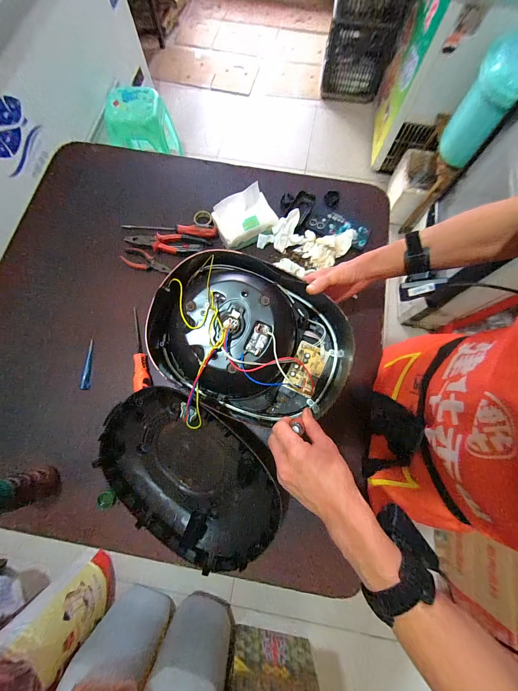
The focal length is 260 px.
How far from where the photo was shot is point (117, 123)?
126.9 cm

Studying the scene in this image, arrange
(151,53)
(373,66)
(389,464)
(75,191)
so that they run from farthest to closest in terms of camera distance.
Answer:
1. (151,53)
2. (373,66)
3. (75,191)
4. (389,464)

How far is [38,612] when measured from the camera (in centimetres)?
86.6

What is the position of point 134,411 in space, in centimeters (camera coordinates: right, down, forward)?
(-23.8, 12.6, 48.8)

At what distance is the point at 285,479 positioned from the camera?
31.3 cm

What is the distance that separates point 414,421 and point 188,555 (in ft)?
1.51

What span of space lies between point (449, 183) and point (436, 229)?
1.15 m

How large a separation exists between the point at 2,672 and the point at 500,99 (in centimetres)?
239.6

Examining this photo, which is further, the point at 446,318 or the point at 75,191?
the point at 446,318

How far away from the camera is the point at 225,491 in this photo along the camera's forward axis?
48.0cm

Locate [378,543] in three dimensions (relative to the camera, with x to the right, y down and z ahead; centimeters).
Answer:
(12.5, 20.7, 26.9)

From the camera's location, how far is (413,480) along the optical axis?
38.7 cm

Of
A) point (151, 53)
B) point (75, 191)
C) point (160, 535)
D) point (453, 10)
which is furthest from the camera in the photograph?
point (151, 53)

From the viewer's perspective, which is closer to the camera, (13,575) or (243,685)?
(243,685)

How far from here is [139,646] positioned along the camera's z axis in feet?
2.86

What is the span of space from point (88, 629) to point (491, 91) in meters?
2.44

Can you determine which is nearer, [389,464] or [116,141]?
[389,464]

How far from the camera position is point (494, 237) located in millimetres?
357

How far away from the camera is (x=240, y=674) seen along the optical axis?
84.9 cm

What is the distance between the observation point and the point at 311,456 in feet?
1.00

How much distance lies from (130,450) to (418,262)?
2.036 feet

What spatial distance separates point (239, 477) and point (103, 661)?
92.5cm

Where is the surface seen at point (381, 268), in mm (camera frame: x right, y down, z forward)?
(210, -132, 441)
